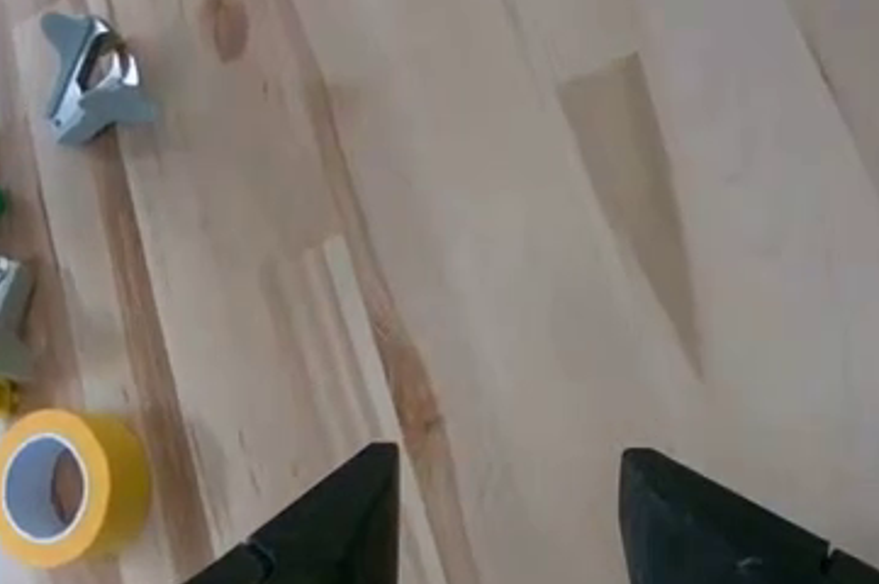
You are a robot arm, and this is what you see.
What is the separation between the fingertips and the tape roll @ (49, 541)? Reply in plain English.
The distance separating the tape roll @ (49, 541) from the fingertips is 25.4cm.
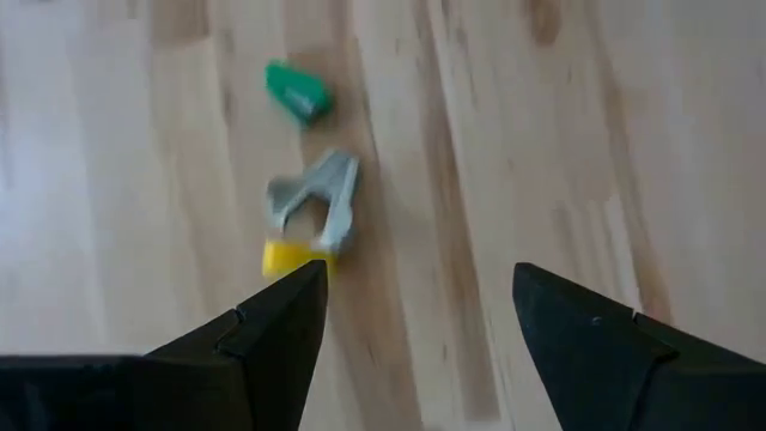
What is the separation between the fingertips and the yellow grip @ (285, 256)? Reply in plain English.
The distance separating the yellow grip @ (285, 256) from the fingertips is 11.1cm.
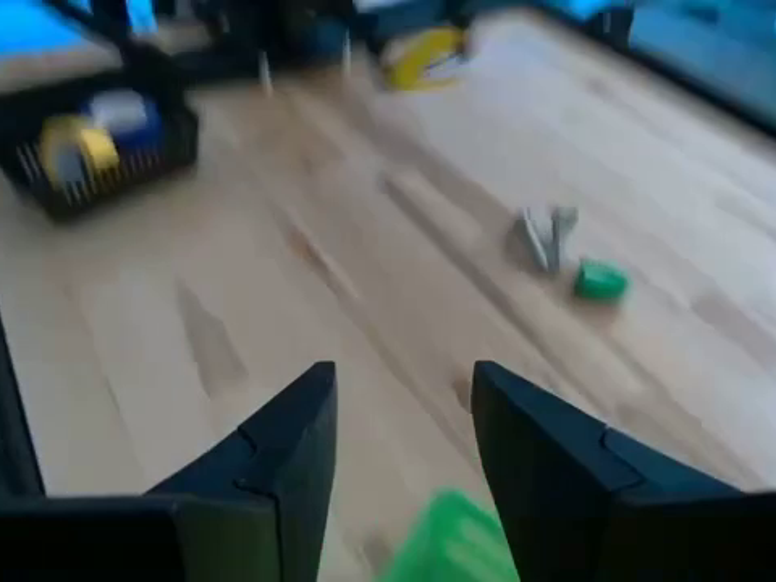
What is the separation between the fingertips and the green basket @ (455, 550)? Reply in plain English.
The distance separating the green basket @ (455, 550) from the fingertips is 19.5cm.
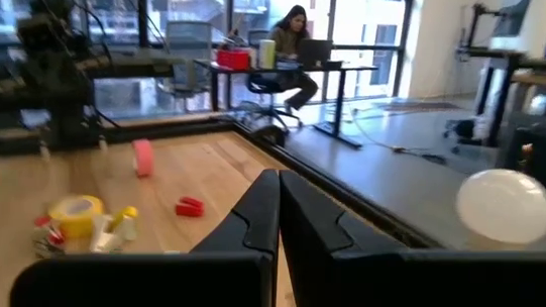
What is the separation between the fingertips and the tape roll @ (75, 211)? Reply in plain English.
The distance separating the tape roll @ (75, 211) from the fingertips is 40.4cm.
